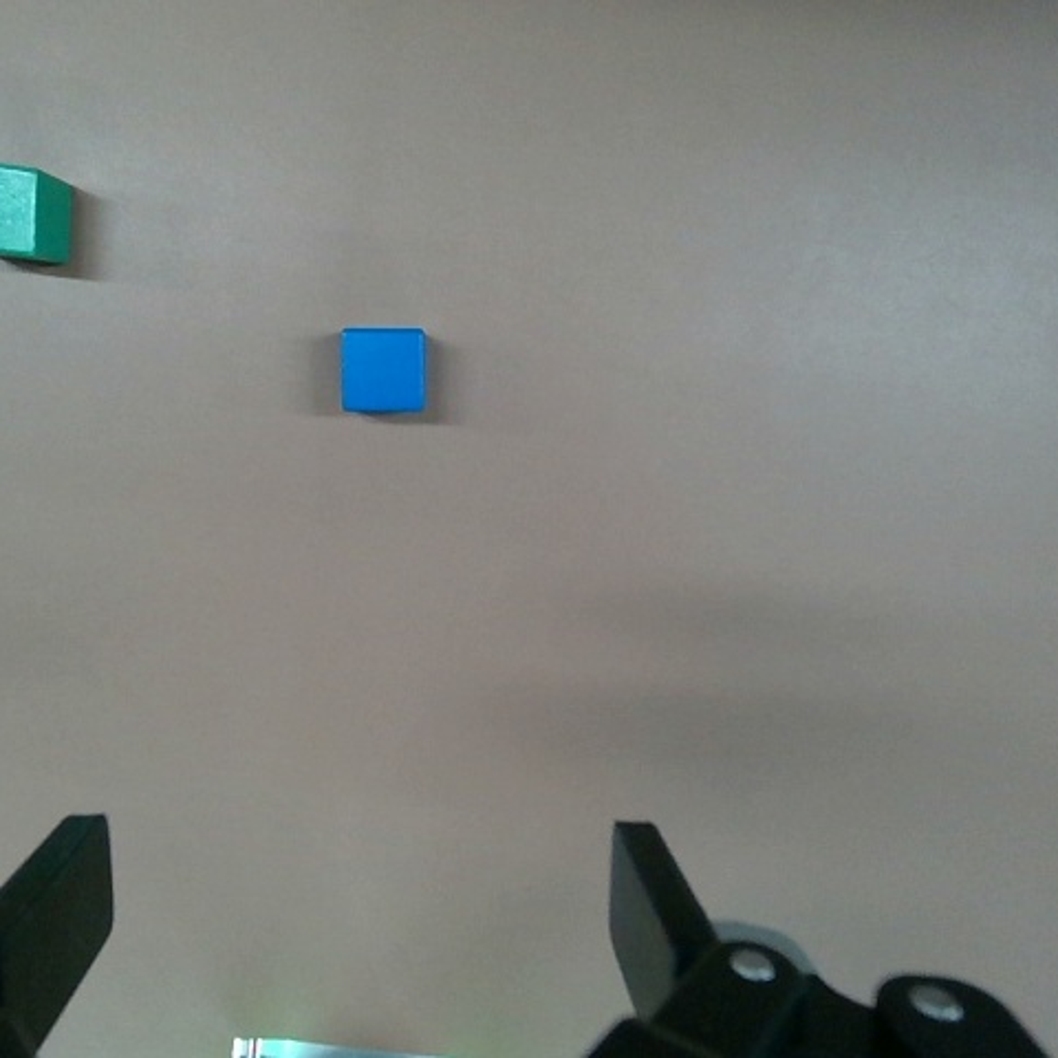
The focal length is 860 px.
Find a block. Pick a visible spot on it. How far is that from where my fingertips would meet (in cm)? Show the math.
Where the fingertips would meet: at (370, 843), depth: about 16.4 cm
Block: at (12, 210), depth: about 49.1 cm
Forward = object depth - fingertip depth = 49.1 - 16.4 = 32.7 cm
Right of the fingertips: about -23.0 cm
Down from the fingertips: about -24.7 cm
Straight-line distance = sqrt(forward^2 + right^2 + down^2) = sqrt(32.7^2 + (-23.0)^2 + (-24.7)^2) = 47.0 cm
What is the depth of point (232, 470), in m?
0.577
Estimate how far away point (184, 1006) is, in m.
0.659
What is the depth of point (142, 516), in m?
0.583
